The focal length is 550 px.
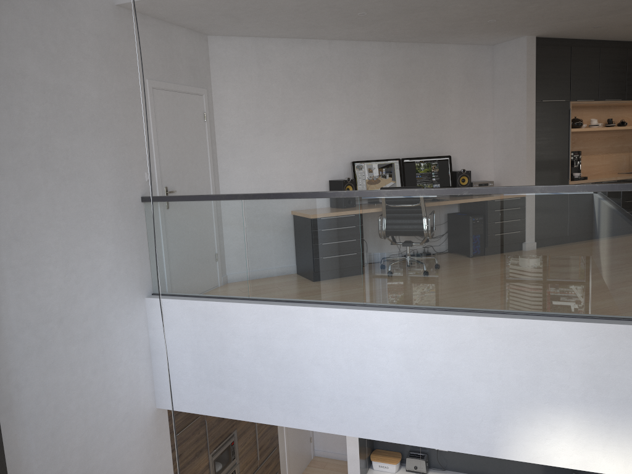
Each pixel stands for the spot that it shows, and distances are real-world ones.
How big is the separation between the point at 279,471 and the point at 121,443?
3.45 metres

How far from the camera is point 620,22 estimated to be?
630cm

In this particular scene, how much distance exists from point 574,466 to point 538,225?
1677 millimetres

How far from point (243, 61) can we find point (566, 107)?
13.9 feet

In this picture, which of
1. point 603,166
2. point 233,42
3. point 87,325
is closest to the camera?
point 87,325

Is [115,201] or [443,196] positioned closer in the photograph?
[443,196]

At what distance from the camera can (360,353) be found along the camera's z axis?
4220mm

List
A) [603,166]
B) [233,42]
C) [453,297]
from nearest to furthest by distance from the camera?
[453,297]
[233,42]
[603,166]

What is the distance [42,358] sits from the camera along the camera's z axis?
388 centimetres

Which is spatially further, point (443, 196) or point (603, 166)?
point (603, 166)

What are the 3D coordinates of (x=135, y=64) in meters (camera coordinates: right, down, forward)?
(-1.57, -1.50, 4.77)

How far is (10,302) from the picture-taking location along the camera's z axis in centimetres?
365

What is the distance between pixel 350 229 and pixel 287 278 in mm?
687

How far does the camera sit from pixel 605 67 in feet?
24.1

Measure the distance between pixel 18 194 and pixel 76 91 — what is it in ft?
3.14

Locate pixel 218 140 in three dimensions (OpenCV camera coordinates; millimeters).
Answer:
(-1071, -1058, 5994)

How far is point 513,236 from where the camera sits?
377 cm

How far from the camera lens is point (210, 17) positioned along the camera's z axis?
5.10 metres

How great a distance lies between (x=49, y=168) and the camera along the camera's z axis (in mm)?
3934

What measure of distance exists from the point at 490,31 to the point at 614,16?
129 cm

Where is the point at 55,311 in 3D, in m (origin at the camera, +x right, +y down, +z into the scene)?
(-1.90, 0.55, 3.99)

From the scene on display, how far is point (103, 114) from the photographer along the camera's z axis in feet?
14.5

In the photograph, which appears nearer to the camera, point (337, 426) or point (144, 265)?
point (337, 426)
